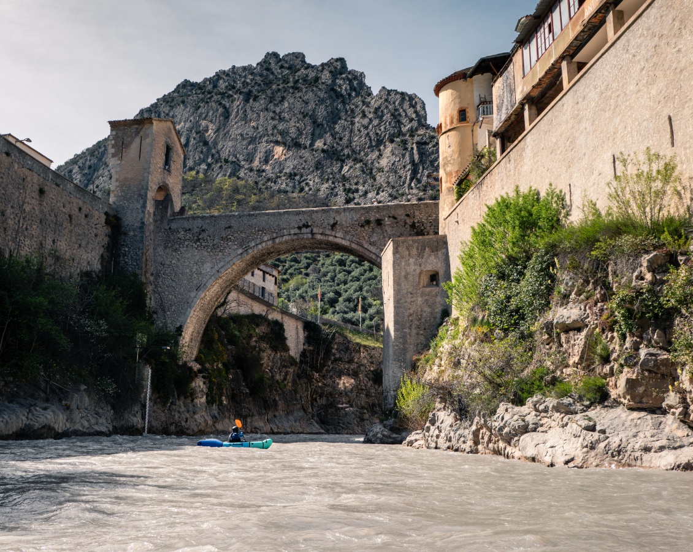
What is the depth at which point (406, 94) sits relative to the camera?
63.5m

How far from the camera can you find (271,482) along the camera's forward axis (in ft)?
23.8

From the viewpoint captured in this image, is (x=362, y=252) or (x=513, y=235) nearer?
(x=513, y=235)

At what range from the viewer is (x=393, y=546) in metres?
3.86

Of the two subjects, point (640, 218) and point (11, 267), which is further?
point (11, 267)

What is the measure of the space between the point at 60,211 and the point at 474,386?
13626mm

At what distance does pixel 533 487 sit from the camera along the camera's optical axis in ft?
20.9

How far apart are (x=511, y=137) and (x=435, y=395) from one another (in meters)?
8.21

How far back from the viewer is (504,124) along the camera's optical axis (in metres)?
16.3

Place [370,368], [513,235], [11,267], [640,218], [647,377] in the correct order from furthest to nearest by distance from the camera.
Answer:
1. [370,368]
2. [11,267]
3. [513,235]
4. [640,218]
5. [647,377]

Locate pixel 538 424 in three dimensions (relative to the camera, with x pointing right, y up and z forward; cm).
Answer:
(281, -217, 925)

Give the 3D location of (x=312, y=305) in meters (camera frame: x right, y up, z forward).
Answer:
(-2.73, -2.36, 50.75)

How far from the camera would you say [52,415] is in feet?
48.1

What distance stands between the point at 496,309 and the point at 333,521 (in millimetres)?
8221

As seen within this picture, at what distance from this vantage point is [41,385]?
15.4 meters

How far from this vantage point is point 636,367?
320 inches

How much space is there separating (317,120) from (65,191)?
4916 cm

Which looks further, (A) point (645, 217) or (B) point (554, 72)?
(B) point (554, 72)

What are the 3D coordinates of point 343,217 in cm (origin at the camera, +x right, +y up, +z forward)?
(-9, 199, 2162)

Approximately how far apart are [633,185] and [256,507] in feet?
24.9

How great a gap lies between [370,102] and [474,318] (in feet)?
183

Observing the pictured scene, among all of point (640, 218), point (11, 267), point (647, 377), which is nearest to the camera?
point (647, 377)

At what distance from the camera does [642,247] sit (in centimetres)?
873
